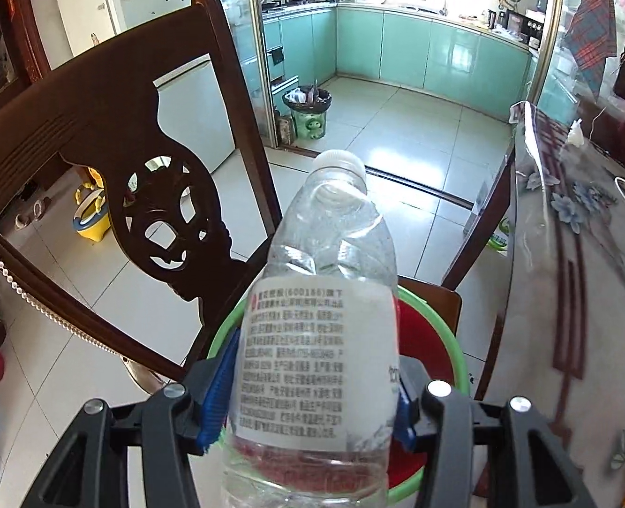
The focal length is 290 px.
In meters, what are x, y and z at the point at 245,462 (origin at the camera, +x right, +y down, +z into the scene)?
(-0.021, 0.066, 0.072)

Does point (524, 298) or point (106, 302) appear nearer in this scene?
point (524, 298)

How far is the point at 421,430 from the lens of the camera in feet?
0.204

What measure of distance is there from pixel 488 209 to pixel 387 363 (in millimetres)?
752

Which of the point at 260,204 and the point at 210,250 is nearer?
the point at 210,250

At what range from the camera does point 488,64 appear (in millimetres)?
1616

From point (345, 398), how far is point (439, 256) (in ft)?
3.854

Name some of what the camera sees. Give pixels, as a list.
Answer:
- empty clear plastic bottle (316,341)

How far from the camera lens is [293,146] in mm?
1629

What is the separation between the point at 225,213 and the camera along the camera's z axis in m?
1.330

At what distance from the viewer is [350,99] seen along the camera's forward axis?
2035 millimetres

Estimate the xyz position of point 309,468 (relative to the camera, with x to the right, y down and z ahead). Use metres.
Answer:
(-0.001, 0.062, 0.066)

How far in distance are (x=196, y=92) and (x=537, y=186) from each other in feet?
4.594

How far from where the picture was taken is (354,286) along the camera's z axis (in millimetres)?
87

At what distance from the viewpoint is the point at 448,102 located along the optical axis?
6.764 feet

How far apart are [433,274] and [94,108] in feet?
3.751

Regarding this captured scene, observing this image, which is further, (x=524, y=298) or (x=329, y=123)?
(x=329, y=123)

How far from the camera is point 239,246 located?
3.950 ft
